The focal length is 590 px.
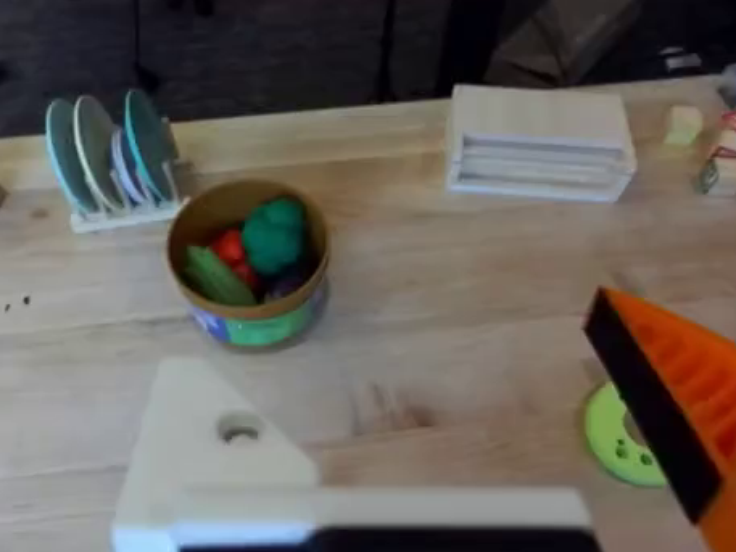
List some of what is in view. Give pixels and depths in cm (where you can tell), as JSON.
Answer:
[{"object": "bare white holder", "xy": [216, 456]}, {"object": "bucket", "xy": [250, 266], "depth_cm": 51.9}]

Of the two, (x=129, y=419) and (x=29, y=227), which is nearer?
(x=129, y=419)

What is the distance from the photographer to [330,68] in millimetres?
2153

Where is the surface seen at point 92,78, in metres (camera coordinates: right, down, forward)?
(-0.989, -0.712, 2.039)

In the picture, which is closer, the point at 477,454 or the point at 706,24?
the point at 477,454

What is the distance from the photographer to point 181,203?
61.9 centimetres

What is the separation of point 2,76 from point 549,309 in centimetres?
219.6

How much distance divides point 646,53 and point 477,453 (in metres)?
2.17

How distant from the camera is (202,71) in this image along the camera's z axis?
2.11 meters

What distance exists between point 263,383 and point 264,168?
26.6 cm

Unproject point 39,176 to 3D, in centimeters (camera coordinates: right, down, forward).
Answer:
(-37.8, -11.5, 64.7)

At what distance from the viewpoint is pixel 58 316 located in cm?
54.9

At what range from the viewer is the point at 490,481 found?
491 millimetres

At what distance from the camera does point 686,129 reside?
27.41 inches

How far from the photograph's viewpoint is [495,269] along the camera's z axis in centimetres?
60.7

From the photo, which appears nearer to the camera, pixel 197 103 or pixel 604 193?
pixel 604 193

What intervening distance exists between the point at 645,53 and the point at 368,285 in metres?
2.08

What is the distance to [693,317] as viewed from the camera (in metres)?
0.59
